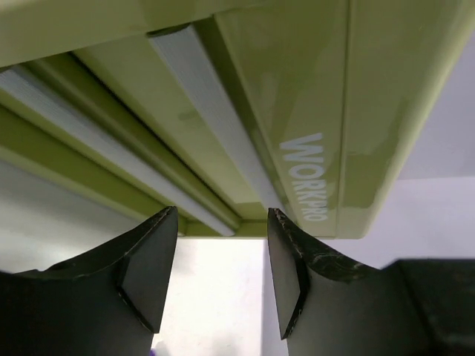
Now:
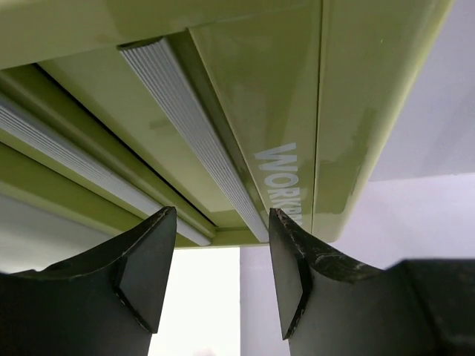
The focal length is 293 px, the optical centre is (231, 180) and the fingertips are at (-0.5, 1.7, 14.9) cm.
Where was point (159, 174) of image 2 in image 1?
[187, 164]
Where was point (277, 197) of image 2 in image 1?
[302, 189]
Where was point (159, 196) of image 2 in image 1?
[186, 185]
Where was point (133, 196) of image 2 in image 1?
[161, 185]
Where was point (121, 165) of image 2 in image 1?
[150, 153]
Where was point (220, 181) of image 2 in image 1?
[245, 171]
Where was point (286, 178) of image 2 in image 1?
[312, 169]
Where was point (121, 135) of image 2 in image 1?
[148, 123]
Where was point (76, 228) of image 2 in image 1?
[106, 212]
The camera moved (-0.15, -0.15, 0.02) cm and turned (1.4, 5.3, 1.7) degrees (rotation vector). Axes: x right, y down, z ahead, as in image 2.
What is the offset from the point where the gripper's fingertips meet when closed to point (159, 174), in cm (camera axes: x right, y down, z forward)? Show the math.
Same point in image 1: (187, 164)
Lens distortion: small
Corrected for the turn = (187, 164) rotated by (-1.4, -5.3, -1.7) degrees = (159, 173)
Parallax in y = 173 - 174 = -1 px, too small to triangulate
Depth by eye ≈ 17.6 cm
Right of the camera = (x - centre x) * depth / focal length = (159 - 231) * 17.6 / 293 = -4.3 cm
Down from the camera = (y - centre y) * depth / focal length = (174 - 180) * 17.6 / 293 = -0.4 cm
From the fingertips = (right, down, depth) - fingertips = (-4.3, -0.4, 17.6) - (-0.5, 1.7, 14.9) = (-3.8, -2.1, 2.7) cm
Between the fingers? no
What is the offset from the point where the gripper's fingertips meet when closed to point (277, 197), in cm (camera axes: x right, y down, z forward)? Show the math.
Same point in image 1: (302, 189)
Lens distortion: small
Corrected for the turn = (302, 189) rotated by (-1.4, -5.3, -1.7) degrees = (274, 194)
Parallax in x = 274 - 277 = -3 px, too small to triangulate
Depth by eye ≈ 16.7 cm
Right of the camera = (x - centre x) * depth / focal length = (277 - 231) * 16.7 / 293 = 2.6 cm
Down from the camera = (y - centre y) * depth / focal length = (197 - 180) * 16.7 / 293 = 1.0 cm
From the fingertips = (right, down, depth) - fingertips = (2.6, 1.0, 16.7) - (-0.5, 1.7, 14.9) = (3.1, -0.7, 1.8) cm
Between the fingers? no
